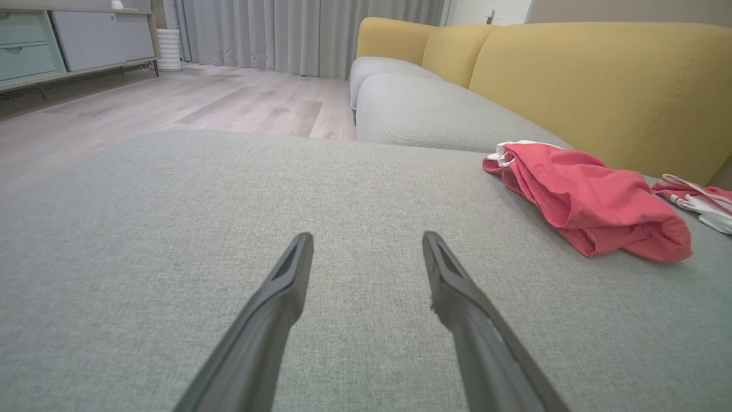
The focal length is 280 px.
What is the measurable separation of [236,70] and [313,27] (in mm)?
1009

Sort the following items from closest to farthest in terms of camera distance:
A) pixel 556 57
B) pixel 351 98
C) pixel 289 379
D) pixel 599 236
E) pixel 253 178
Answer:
pixel 289 379
pixel 599 236
pixel 253 178
pixel 556 57
pixel 351 98

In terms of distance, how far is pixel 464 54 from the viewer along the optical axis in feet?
5.488

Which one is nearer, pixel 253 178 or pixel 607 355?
pixel 607 355

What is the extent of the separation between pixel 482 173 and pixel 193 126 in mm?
1594

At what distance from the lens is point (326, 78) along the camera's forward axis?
3461 mm

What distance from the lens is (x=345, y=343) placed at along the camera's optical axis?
6.48 inches

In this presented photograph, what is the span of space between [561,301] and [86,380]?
296 mm

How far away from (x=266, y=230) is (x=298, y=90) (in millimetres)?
2706

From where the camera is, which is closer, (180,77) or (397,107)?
(397,107)

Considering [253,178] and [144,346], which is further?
[253,178]

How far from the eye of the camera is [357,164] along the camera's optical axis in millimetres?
352

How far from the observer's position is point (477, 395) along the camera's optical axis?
2.48 inches

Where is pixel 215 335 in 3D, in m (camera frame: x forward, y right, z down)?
(0.158, -0.086, 0.067)

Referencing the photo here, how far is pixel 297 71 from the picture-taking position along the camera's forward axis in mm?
3410

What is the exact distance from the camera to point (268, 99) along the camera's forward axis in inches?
84.27

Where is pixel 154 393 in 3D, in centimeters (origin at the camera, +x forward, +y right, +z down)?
(13.2, -10.4, 8.6)

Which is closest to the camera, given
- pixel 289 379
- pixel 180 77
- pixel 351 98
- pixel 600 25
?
pixel 289 379

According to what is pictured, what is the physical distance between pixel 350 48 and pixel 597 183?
144.33 inches

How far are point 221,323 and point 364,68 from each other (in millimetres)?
2035

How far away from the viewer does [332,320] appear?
17.4 centimetres

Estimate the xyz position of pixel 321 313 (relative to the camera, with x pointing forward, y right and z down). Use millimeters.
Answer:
(177, -28, 60)

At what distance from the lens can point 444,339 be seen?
173 mm
